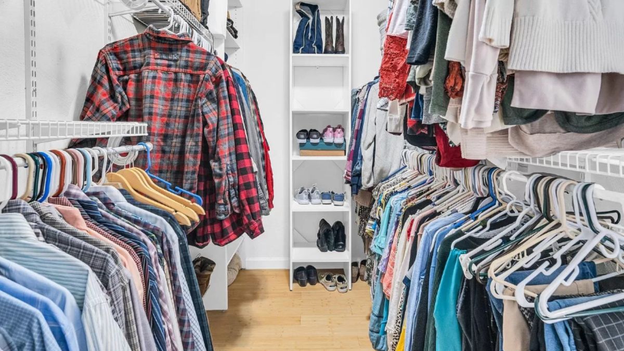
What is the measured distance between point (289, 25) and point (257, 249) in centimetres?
178

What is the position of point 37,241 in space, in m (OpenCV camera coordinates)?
(-0.44, 0.11, 0.66)

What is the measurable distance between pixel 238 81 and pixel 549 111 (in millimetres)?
1469

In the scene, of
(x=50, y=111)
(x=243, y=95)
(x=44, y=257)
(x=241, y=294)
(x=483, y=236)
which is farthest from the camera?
(x=241, y=294)

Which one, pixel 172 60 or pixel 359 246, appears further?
pixel 359 246

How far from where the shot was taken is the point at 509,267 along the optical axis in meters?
0.87

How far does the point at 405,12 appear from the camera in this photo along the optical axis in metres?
1.14

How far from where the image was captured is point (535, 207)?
96 centimetres

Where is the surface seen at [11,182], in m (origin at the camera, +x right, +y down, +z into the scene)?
(-0.50, 0.01, 0.69)

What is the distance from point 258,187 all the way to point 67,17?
3.08ft

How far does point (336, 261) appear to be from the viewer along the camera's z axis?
302 centimetres

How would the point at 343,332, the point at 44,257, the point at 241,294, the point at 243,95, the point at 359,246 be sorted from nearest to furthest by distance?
the point at 44,257 → the point at 243,95 → the point at 343,332 → the point at 241,294 → the point at 359,246

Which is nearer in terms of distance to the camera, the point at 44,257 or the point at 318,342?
the point at 44,257

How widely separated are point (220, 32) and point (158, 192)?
4.46 feet

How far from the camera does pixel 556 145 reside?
3.22 feet

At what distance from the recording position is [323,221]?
128 inches

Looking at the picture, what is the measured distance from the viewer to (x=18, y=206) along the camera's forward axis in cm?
75

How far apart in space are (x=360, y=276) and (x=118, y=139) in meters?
2.17

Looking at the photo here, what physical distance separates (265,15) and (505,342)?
10.1 ft

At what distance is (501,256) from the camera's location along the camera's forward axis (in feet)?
2.86

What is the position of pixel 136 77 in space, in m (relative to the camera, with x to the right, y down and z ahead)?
(-0.69, -0.38, 1.64)

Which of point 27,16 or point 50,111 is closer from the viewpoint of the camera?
point 27,16

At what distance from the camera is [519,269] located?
85 cm
